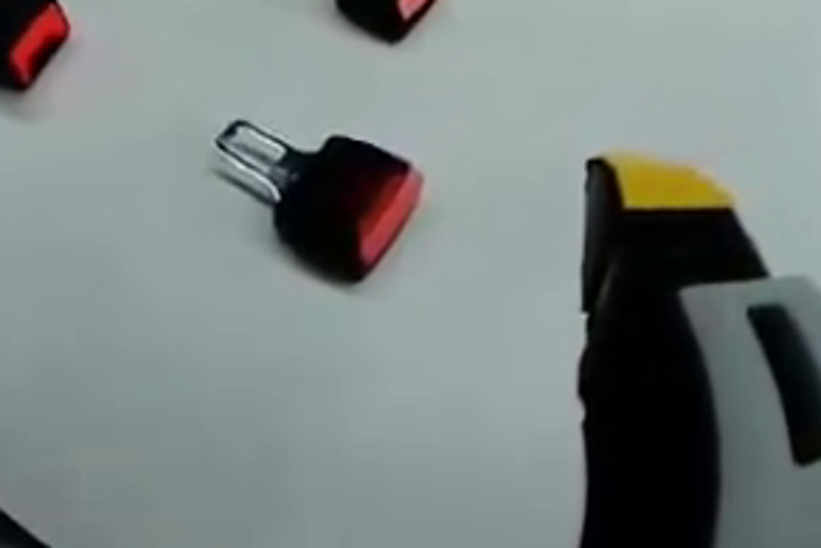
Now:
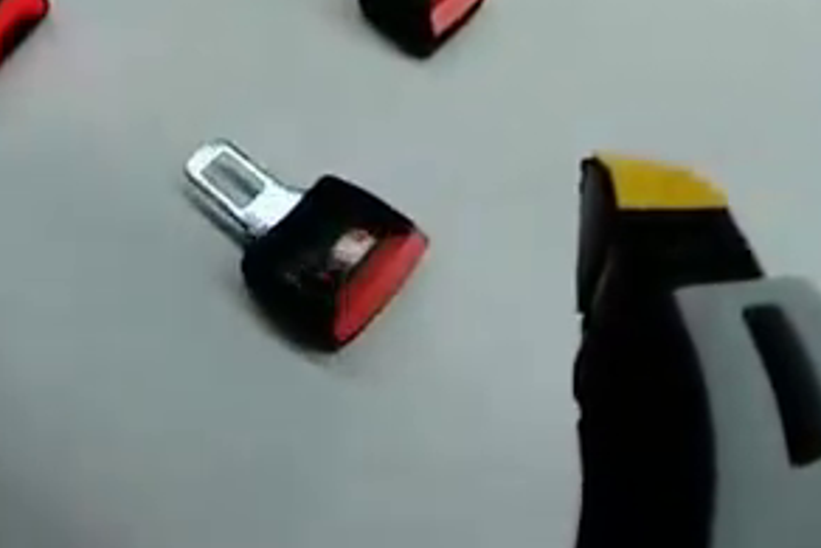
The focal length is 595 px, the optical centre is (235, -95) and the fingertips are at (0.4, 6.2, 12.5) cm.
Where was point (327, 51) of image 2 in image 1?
[311, 42]
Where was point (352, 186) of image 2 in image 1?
[357, 141]
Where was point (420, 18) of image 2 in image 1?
[390, 8]
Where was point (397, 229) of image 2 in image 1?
[397, 171]
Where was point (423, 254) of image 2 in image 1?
[421, 190]
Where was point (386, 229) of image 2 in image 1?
[388, 173]
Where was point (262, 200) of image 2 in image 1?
[279, 163]
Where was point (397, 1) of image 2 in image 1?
out of view
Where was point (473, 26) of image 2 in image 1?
[435, 12]
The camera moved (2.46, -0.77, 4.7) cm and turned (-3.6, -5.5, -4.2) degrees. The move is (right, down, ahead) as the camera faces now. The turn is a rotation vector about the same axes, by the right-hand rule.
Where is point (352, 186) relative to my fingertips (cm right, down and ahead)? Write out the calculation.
Same point in image 1: (357, 141)
Lens distortion: too large to triangulate
Depth ≈ 18.1 cm
Right of the camera ≈ 3.9 cm
Down from the camera ≈ 9.4 cm
From the fingertips = (right, down, depth) - fingertips = (3.9, 9.4, 18.1) - (0.4, 6.2, 12.5) = (3.5, 3.2, 5.6) cm
Between the fingers? no
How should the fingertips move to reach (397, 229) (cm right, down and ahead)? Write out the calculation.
Same point in image 1: (397, 171)
Lens distortion: too large to triangulate
Depth ≈ 16.5 cm
Right of the camera ≈ 5.2 cm
Down from the camera ≈ 10.3 cm
From the fingertips = (right, down, depth) - fingertips = (5.2, 10.3, 16.5) - (0.4, 6.2, 12.5) = (4.8, 4.1, 4.0) cm
Between the fingers? no
